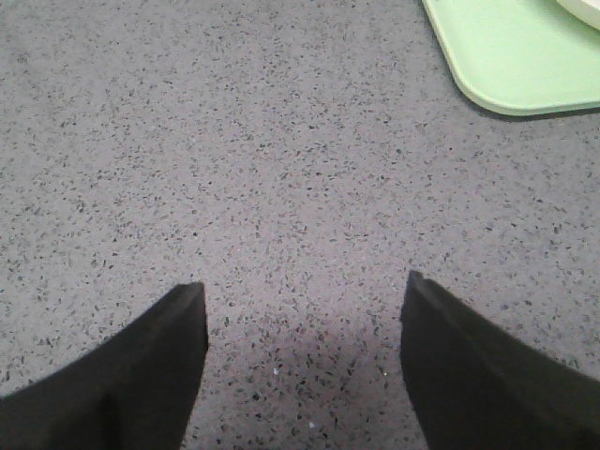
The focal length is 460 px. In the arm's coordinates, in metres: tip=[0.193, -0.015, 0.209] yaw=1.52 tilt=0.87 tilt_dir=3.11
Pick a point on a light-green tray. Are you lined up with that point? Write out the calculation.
Light-green tray: at (521, 56)
Where the gripper would land, going straight down: (294, 392)
Gap right in the image: about 0.142 m
Gap up in the image: about 0.205 m
Image right, in the arm's axes = (cos(yaw), sin(yaw)) = (cos(1.52), sin(1.52)) = (0.051, 0.999)
Image up, in the arm's axes = (-sin(yaw), cos(yaw)) = (-0.999, 0.051)
Move = gap right * image right + gap up * image up = 0.142 * (0.051, 0.999) + 0.205 * (-0.999, 0.051) = (-0.198, 0.152) m
New position = tip + move = (0.193, -0.015) + (-0.198, 0.152) = (-0.005, 0.137) m
Distance to move = sqrt((-0.198)^2 + 0.152^2) = 0.250 m
Lined up (within 0.02 m)? 0.250 >= 0.02, so no
